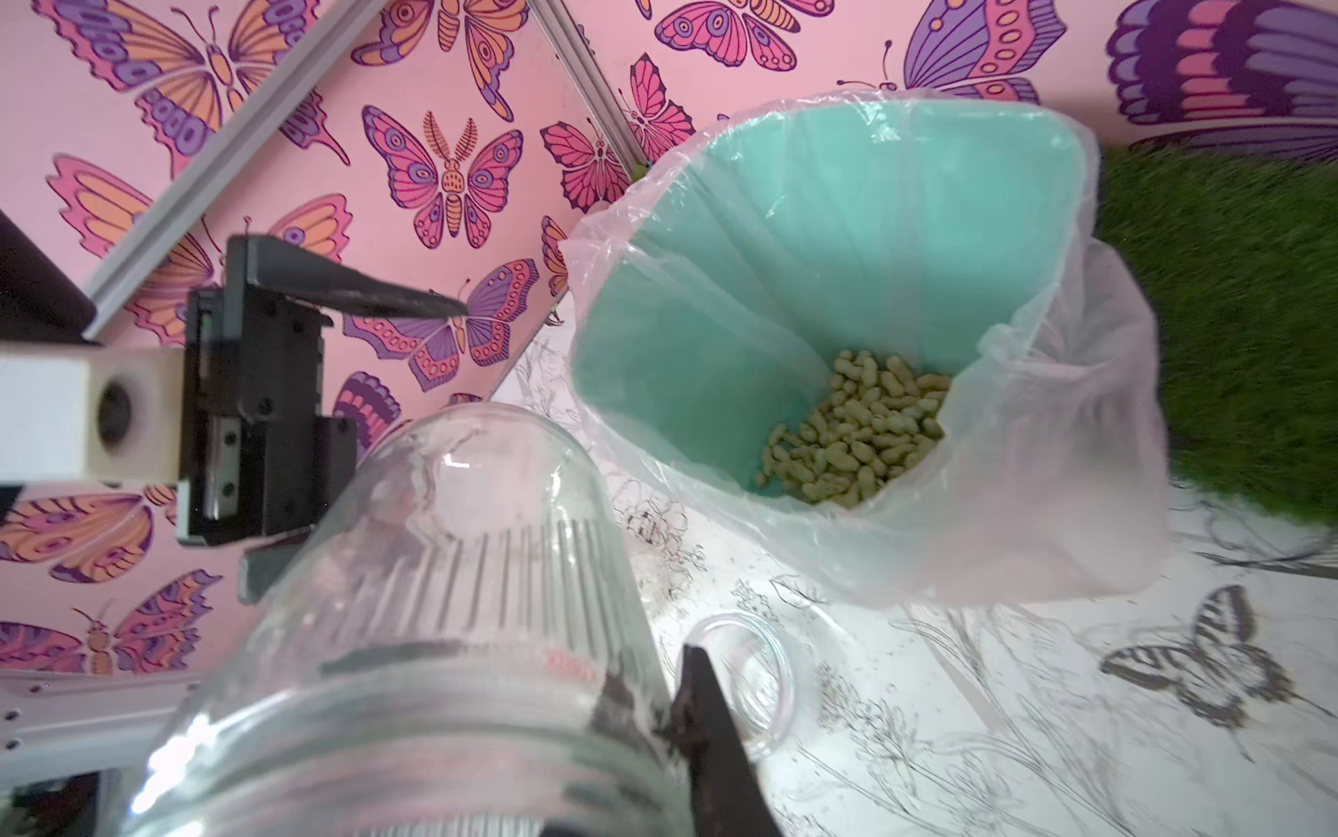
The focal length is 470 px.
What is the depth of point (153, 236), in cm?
48.2
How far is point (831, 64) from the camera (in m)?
0.503
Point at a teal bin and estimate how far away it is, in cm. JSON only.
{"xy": [885, 224], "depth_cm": 29.8}
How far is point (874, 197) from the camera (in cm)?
28.6
